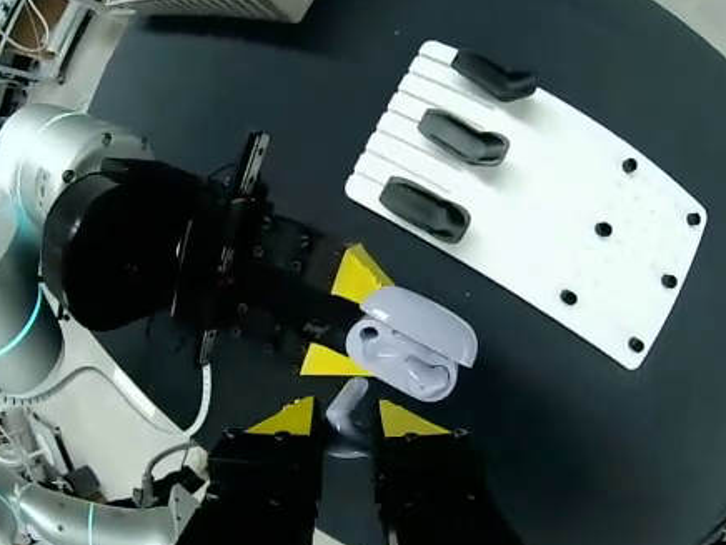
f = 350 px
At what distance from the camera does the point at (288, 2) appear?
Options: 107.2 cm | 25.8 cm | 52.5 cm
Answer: 25.8 cm
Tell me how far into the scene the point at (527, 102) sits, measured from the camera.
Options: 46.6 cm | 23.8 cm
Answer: 23.8 cm
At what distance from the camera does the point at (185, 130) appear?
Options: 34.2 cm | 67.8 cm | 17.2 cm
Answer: 34.2 cm
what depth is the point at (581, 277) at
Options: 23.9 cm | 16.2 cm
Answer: 23.9 cm
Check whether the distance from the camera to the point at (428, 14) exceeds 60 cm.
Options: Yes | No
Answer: No
